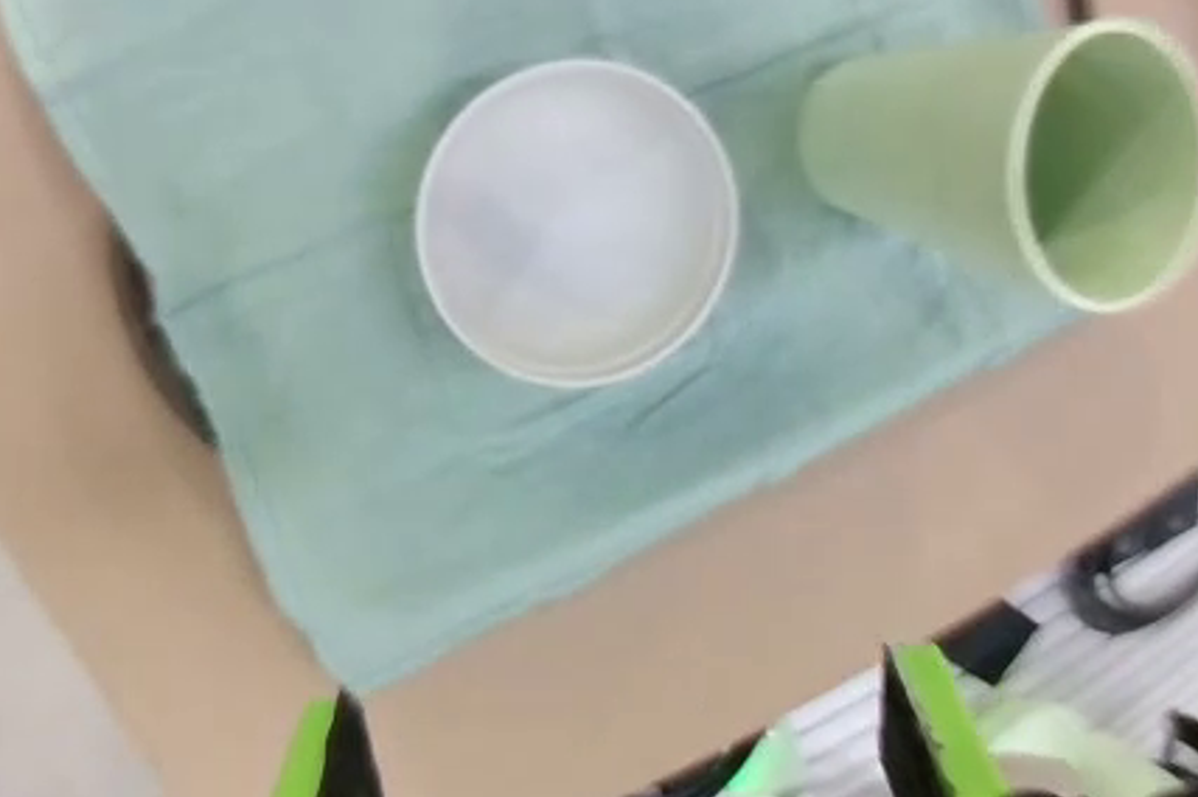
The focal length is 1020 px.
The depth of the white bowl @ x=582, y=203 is 38.9 cm.
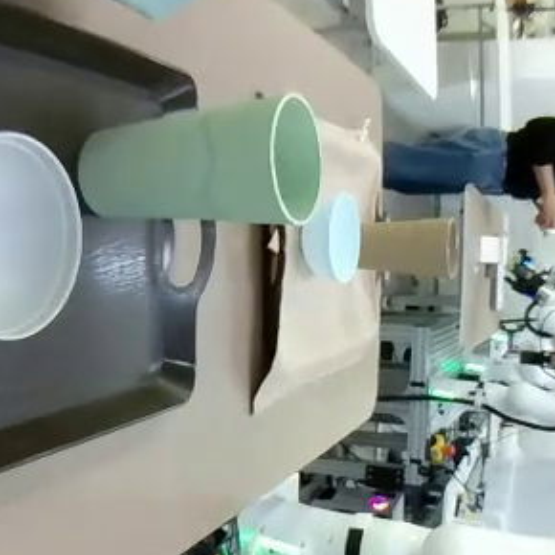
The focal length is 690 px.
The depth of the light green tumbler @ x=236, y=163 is 45.4 cm.
